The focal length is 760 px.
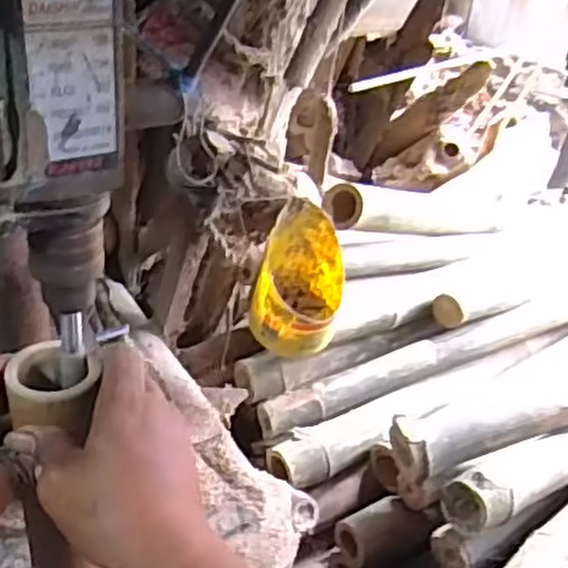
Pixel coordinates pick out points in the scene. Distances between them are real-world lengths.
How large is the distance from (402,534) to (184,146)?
505mm

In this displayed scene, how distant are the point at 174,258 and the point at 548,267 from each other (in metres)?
0.612

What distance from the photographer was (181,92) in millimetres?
430

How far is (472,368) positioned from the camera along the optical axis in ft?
3.447

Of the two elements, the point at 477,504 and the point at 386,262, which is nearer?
the point at 477,504

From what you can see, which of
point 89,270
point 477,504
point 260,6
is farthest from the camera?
point 260,6

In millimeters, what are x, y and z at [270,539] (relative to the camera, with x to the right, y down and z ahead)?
(-14, 238, 710)

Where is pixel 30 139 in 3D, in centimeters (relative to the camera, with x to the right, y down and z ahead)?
(-11.9, -6.8, 34.9)

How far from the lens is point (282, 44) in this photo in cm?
89.9

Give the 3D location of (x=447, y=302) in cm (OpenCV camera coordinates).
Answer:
(21.3, 2.4, 102.2)

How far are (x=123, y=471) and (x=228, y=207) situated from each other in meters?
0.415

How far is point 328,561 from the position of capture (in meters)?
0.918

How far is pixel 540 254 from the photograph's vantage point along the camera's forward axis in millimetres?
1223

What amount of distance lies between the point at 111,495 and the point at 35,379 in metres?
0.122

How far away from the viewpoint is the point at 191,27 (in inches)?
34.08

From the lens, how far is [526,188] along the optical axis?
180.6 cm

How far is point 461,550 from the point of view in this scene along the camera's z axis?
80.4cm

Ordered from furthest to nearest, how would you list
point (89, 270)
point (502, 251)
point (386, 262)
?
point (502, 251), point (386, 262), point (89, 270)

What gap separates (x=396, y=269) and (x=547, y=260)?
0.945 feet

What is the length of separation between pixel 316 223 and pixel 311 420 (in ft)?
0.889

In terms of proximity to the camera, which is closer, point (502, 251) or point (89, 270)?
point (89, 270)

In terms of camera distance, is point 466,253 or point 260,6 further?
point 466,253

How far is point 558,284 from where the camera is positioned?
117.0 cm
